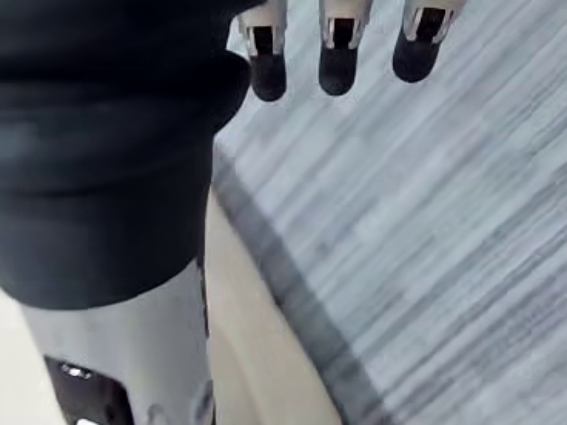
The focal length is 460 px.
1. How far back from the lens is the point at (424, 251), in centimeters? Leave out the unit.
65.0
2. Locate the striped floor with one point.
(532, 142)
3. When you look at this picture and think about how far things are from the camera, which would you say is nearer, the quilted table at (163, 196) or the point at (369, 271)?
Not in the image
